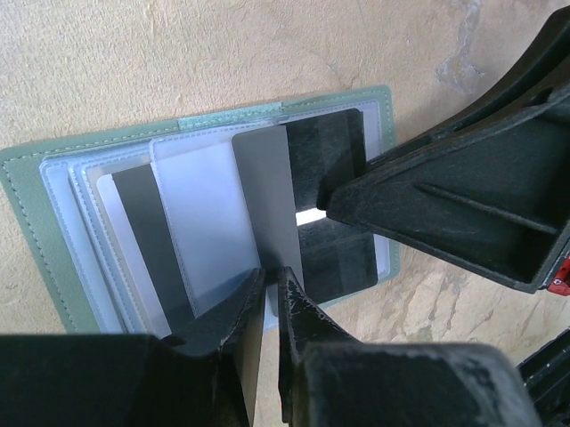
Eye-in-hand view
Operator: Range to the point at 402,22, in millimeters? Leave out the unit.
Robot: 164
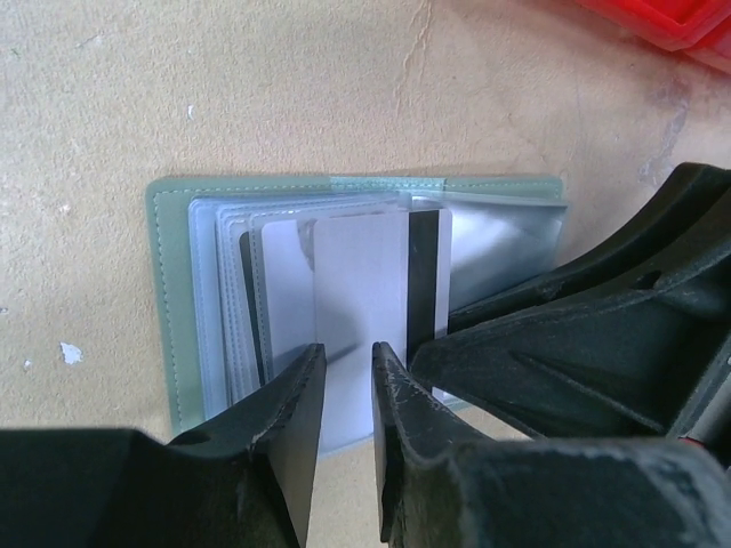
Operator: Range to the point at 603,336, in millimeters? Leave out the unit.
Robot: 140
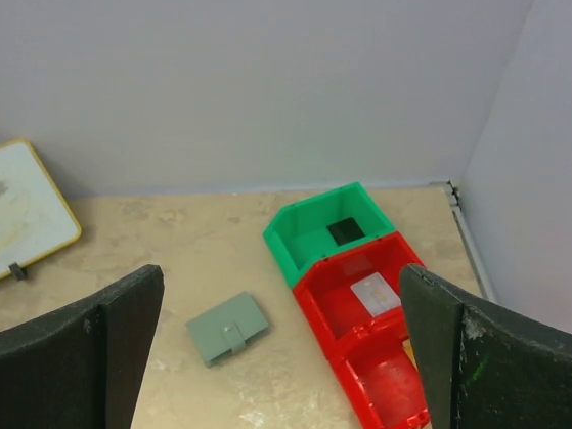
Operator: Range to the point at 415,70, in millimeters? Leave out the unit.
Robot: 627
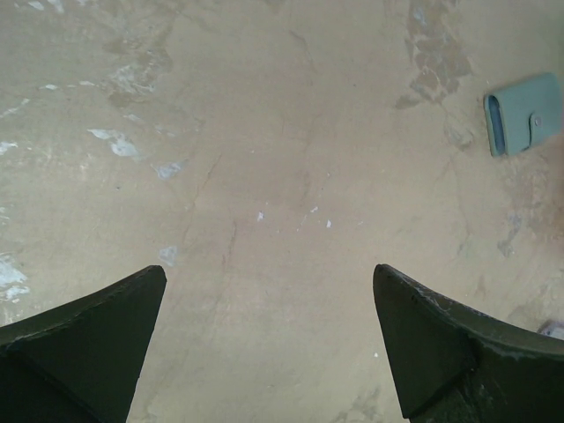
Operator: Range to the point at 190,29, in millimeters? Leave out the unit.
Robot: 269
